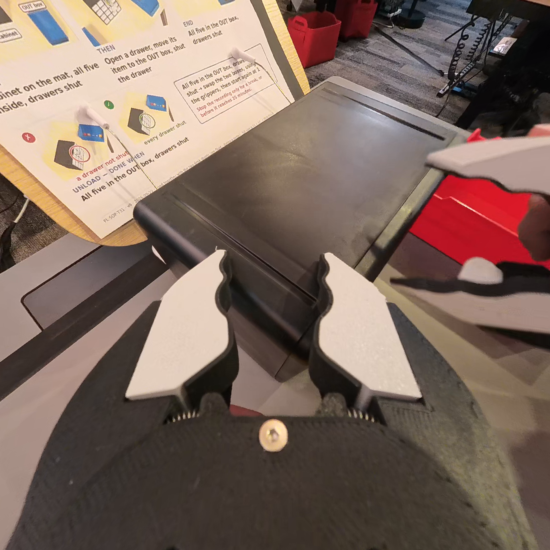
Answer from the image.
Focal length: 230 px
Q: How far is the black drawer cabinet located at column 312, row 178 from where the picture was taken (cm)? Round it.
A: The depth is 18 cm.
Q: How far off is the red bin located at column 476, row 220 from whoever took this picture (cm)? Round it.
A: Its depth is about 34 cm.
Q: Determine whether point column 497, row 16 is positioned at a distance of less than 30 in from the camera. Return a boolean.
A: false
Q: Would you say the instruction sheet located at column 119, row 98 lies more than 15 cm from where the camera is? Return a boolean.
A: true
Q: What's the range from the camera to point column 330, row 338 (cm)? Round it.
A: It's roughly 8 cm from the lens.
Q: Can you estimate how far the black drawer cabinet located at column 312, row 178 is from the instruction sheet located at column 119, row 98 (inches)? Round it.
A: 7 in or so.
